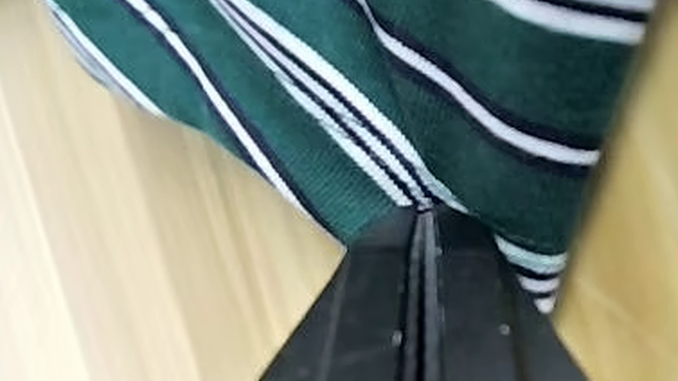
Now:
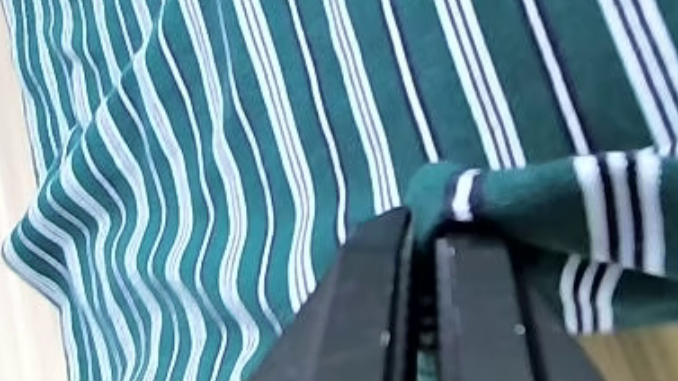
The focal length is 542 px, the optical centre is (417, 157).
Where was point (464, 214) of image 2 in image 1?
moved
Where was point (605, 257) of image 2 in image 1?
moved
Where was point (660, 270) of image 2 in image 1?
moved
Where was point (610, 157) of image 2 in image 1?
moved
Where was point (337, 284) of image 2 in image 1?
on the gripper
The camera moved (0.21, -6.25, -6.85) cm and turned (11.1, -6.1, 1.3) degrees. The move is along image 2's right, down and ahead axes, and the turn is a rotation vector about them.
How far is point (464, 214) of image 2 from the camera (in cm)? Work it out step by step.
Same point in image 1: it moved, so can't triangulate
Estimated depth ≈ 8.2 cm
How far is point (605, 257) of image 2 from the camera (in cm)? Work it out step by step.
Same point in image 1: it moved, so can't triangulate
Estimated depth ≈ 8.0 cm
